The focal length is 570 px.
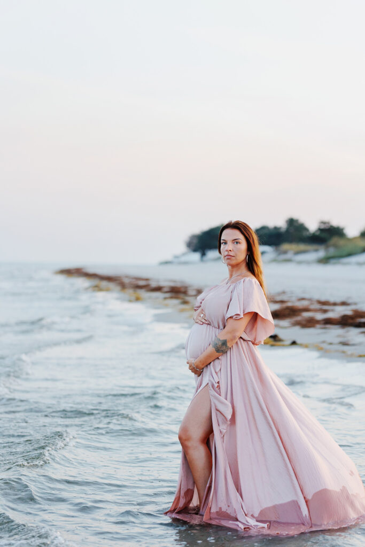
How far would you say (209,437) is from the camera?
3.71 metres

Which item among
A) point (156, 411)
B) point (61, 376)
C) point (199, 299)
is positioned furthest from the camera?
point (61, 376)

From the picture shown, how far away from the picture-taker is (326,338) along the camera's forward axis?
11555 millimetres

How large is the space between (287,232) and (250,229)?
64588mm

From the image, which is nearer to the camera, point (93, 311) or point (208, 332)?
point (208, 332)

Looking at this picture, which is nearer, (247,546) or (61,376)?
(247,546)

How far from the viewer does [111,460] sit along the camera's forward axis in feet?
17.8

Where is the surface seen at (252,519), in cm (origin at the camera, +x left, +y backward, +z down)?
(-41, -339, 146)

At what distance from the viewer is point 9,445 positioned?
5.76 m

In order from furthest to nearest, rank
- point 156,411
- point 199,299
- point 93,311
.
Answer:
point 93,311 > point 156,411 > point 199,299

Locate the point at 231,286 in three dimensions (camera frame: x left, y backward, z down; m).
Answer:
(-0.32, -3.73, 0.09)

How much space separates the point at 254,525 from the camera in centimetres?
336

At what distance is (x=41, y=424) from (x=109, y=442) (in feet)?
3.36

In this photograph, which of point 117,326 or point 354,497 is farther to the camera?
point 117,326

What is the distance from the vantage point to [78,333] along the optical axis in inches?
587

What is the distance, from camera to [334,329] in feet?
41.1

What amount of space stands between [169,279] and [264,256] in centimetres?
2062

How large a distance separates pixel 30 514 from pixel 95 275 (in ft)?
182

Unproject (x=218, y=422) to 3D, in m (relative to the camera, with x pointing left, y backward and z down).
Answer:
(-0.23, -3.55, 0.92)

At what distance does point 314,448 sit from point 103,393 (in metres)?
4.87

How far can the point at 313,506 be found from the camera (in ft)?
11.2

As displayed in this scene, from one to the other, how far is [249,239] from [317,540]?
1.89 metres

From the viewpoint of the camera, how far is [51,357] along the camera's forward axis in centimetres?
1118
